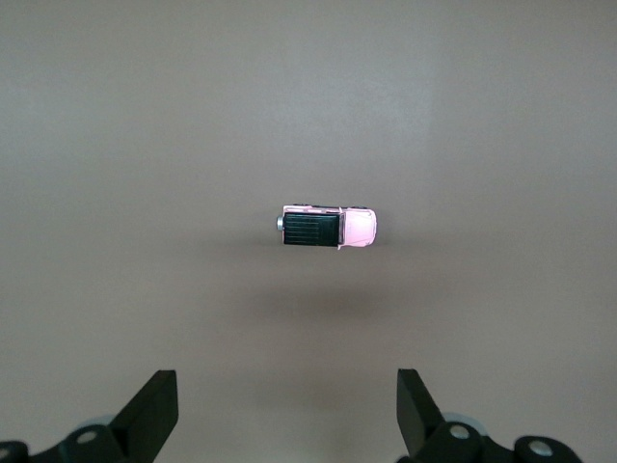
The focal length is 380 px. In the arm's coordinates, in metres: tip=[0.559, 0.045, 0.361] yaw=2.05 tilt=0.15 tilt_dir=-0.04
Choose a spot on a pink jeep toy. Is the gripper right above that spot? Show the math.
Pink jeep toy: at (305, 224)
Where the gripper would land: (321, 231)
Gap right in the image ≈ -0.021 m
Gap up in the image ≈ 0.010 m
Image right, in the arm's axes = (cos(yaw), sin(yaw)) = (cos(2.05), sin(2.05)) = (-0.461, 0.887)
Image up, in the arm's axes = (-sin(yaw), cos(yaw)) = (-0.887, -0.461)
Move = gap right · image right + gap up · image up = -0.021 · (-0.461, 0.887) + 0.010 · (-0.887, -0.461) = (0.001, -0.023) m
Goal = tip + move = (0.559, 0.045) + (0.001, -0.023) = (0.560, 0.022) m
Distance to move = √(0.001² + (-0.023)²) = 0.023 m
Lined up (within 0.02 m)? 0.023 ≥ 0.02, so no
